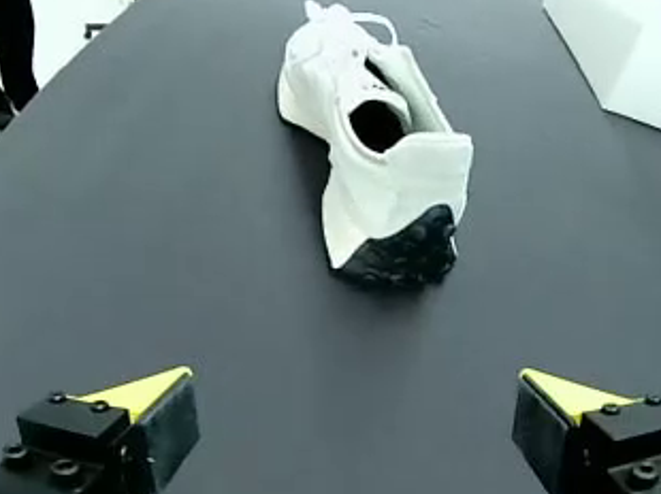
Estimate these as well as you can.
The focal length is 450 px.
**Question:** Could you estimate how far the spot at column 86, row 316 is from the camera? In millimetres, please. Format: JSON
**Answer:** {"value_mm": 266}

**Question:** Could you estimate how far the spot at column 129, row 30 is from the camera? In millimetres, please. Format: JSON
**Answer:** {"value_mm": 487}

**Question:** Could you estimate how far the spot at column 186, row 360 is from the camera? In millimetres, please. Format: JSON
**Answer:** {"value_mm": 260}

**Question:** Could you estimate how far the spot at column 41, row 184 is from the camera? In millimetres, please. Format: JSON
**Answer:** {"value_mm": 325}

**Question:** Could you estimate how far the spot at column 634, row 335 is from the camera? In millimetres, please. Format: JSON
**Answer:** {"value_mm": 299}

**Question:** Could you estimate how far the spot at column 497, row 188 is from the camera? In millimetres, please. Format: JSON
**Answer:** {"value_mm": 382}

